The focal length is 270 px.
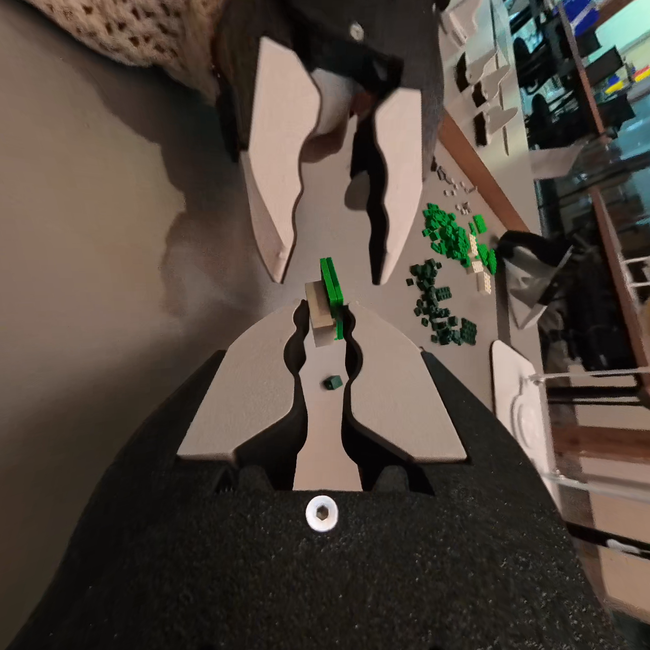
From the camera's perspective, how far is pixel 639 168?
254.7 centimetres

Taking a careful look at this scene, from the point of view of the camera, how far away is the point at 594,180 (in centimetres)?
278.6

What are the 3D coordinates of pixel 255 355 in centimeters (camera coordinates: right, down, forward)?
(-2.3, 1.0, 9.1)

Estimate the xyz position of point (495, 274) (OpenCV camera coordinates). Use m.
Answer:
(0.295, -0.087, 0.472)

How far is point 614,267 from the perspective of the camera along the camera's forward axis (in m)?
1.38

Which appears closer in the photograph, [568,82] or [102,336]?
[102,336]

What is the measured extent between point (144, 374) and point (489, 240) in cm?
55.2

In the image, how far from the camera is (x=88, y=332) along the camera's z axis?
0.13 meters

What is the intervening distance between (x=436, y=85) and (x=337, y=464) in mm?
231

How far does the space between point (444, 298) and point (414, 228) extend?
0.309ft

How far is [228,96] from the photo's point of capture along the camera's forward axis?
127 millimetres

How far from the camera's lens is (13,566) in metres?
0.10

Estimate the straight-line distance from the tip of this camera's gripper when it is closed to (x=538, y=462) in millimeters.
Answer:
455

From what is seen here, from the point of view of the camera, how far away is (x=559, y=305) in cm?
195.8

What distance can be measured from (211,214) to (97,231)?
6.2 centimetres

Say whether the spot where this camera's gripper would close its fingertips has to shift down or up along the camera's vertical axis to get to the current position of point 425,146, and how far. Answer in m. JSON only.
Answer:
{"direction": "up", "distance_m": 0.080}

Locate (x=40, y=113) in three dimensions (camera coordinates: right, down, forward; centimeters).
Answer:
(-13.9, -10.3, 13.4)

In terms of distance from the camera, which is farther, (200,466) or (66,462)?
(66,462)

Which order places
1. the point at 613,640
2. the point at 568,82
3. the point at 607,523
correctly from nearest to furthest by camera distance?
the point at 613,640 < the point at 568,82 < the point at 607,523

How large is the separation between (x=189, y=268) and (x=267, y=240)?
0.07 m

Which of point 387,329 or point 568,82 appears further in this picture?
point 568,82

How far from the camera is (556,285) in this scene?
43.1cm

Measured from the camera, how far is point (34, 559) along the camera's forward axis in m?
0.10

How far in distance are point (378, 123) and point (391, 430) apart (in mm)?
133

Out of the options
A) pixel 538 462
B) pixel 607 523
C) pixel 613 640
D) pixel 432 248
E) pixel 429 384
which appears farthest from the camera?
pixel 607 523

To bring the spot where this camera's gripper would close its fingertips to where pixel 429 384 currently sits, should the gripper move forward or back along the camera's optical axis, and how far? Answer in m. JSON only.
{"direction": "back", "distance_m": 0.062}

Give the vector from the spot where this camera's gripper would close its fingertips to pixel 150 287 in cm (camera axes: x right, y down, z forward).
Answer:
(-9.4, -1.0, 0.4)
